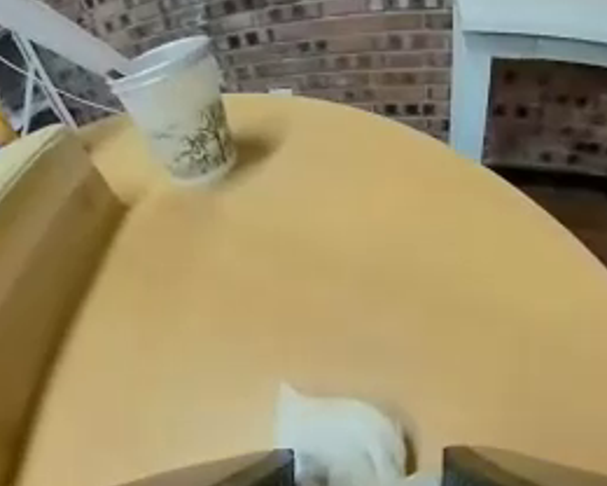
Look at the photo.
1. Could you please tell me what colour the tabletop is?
Yellowish tan
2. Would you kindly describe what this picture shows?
A gripper reaches towards a crumpled white tissue on a rounded table, with a plant-patterned paper cup further back and a brick wall behind.
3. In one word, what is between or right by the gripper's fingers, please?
Tissue
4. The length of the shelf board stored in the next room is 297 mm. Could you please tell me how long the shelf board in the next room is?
The shelf board in the next room is 297 mm long.
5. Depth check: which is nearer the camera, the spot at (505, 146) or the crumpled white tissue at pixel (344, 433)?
crumpled white tissue at pixel (344, 433)
